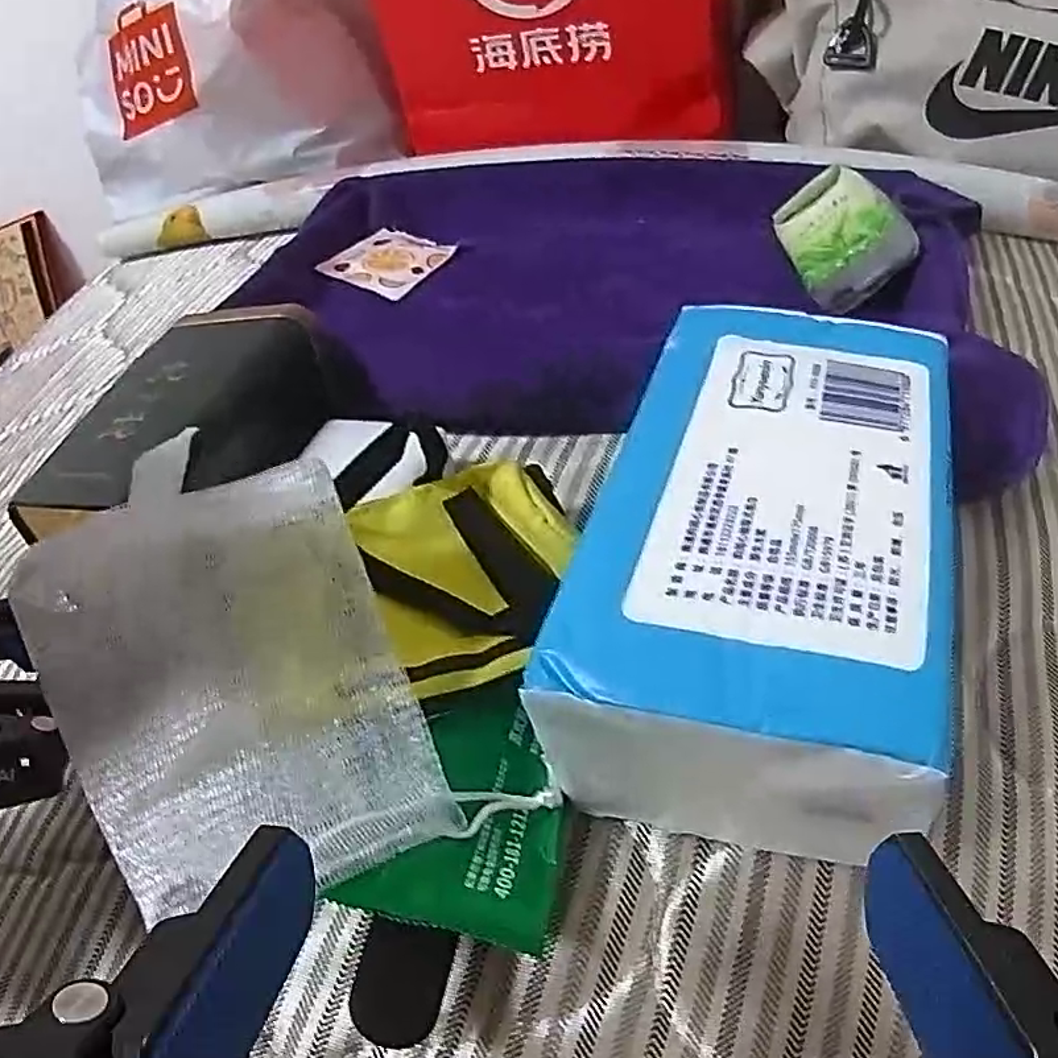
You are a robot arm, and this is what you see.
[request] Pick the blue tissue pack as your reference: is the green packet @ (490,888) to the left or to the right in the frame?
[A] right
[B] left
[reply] [B]
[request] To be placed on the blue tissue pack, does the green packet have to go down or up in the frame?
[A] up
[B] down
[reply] [A]
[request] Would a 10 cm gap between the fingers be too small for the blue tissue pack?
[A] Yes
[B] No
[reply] [B]
